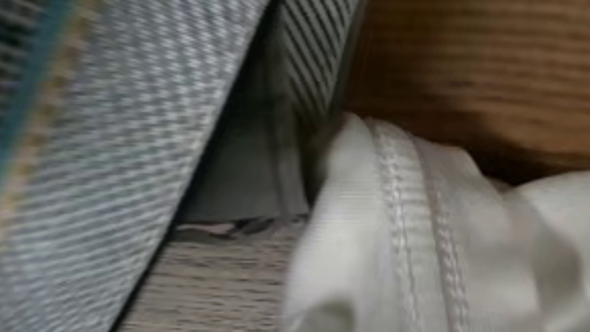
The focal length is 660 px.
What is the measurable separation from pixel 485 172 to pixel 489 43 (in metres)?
0.026

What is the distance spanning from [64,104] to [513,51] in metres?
0.086

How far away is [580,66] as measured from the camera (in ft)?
0.404

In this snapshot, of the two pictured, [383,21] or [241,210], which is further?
[383,21]

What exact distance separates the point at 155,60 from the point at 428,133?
0.073 m

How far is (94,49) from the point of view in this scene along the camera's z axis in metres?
0.075

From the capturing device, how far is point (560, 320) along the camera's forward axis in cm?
12.6

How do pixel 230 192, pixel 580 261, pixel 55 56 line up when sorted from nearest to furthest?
pixel 55 56
pixel 230 192
pixel 580 261

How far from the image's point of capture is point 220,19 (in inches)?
3.07

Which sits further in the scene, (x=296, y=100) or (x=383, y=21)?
(x=383, y=21)

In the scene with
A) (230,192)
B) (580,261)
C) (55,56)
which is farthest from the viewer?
(580,261)

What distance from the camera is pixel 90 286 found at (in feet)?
0.273

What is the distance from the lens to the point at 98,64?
0.076m

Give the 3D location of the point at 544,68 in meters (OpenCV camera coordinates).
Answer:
(0.049, -0.019, 0.125)

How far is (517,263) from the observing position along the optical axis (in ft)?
0.388

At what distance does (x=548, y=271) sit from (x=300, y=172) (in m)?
0.058

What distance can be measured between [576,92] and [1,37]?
0.329 ft

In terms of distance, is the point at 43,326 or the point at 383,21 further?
the point at 383,21

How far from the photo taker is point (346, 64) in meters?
0.133

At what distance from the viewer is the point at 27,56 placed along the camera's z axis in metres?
0.073

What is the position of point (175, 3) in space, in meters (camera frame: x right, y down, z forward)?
(-0.013, -0.018, 0.077)

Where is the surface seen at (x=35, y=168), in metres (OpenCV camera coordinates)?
(-0.028, 0.000, 0.075)
